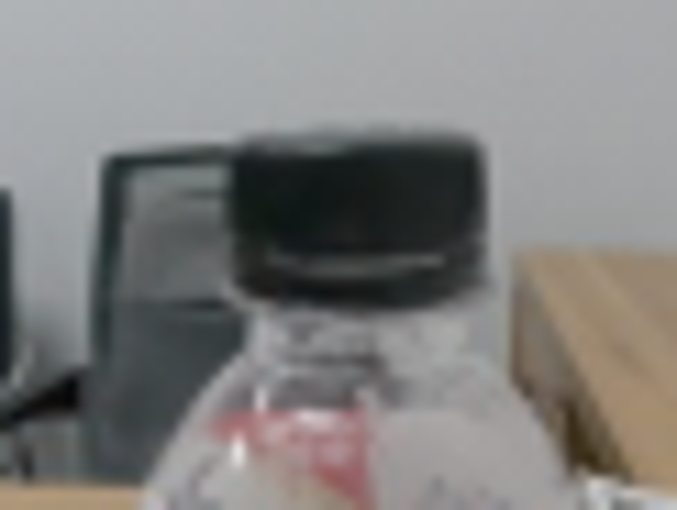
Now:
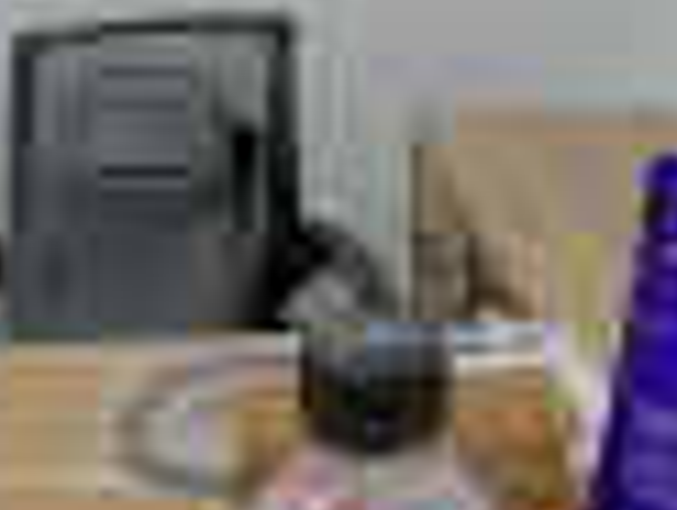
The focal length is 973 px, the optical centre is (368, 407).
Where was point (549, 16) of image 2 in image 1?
[656, 157]
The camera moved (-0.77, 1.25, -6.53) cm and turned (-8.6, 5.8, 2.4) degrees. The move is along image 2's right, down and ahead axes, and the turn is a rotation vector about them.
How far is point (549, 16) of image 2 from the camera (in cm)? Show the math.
Match in image 1: (656, 157)
Lens distortion: too large to triangulate
Depth ≈ 160.5 cm
